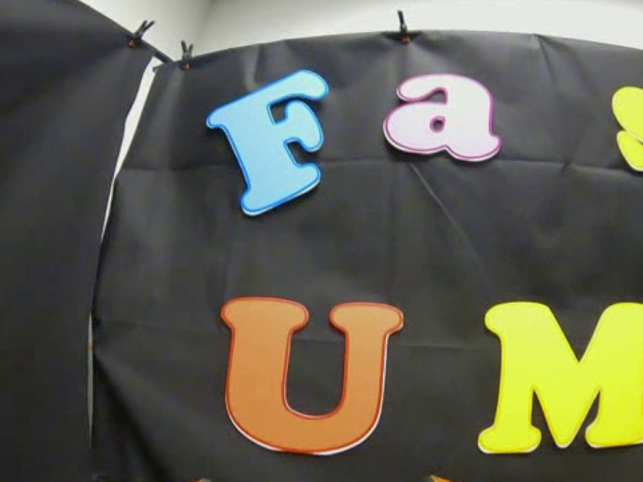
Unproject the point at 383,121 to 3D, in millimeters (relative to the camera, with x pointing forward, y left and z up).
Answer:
(706, -104, 236)

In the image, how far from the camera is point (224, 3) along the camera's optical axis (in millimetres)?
1517

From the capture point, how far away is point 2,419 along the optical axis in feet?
1.66

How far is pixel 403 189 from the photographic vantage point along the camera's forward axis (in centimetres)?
65.3

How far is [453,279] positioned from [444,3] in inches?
45.27

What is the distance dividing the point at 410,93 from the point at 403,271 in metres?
0.37

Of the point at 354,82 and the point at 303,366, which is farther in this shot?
the point at 354,82

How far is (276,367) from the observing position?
0.59 metres

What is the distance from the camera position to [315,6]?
1316 mm

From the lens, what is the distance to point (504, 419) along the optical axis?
0.50m

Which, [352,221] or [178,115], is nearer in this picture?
[352,221]

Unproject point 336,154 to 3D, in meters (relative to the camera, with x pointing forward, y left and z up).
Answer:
(0.701, -0.025, 0.164)

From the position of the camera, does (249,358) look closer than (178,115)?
Yes

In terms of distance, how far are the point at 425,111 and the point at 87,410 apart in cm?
85.7

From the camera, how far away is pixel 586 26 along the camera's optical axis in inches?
41.98

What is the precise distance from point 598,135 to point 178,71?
0.85 m

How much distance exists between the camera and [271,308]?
620 millimetres

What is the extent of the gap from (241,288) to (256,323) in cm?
7.0

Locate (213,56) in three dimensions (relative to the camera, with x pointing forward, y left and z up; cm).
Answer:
(85.5, 23.6, 47.3)

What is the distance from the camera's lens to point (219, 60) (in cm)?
84.6

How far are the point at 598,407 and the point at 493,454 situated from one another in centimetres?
17.7
